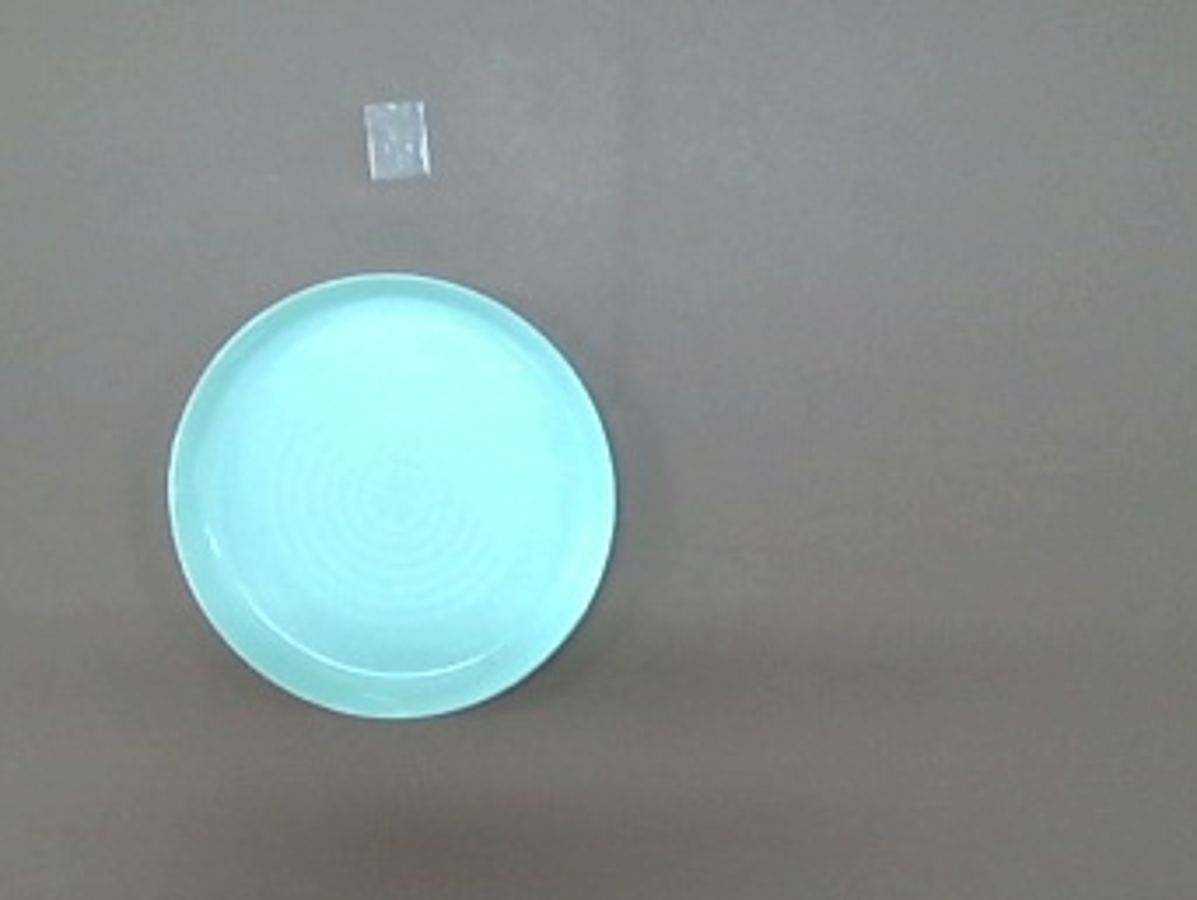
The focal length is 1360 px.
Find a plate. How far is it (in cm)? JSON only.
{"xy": [390, 457], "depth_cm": 57.2}
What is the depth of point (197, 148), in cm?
55.4
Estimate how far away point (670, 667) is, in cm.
58.5
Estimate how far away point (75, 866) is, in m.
0.608
